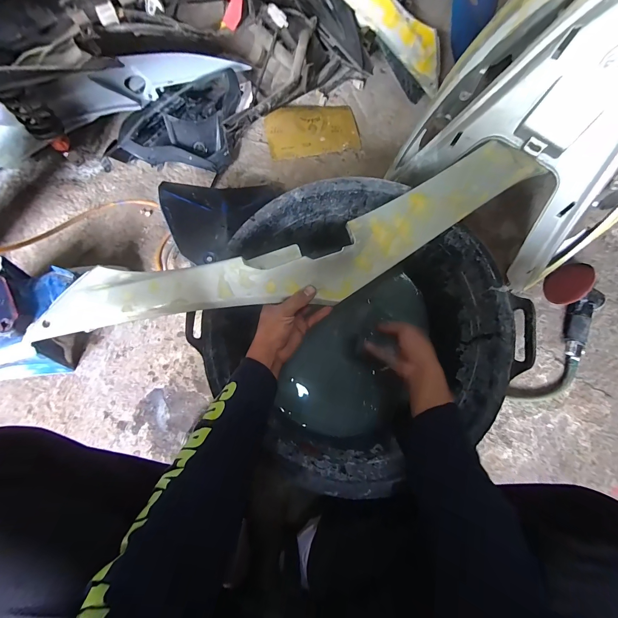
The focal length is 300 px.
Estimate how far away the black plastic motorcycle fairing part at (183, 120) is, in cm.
70.4
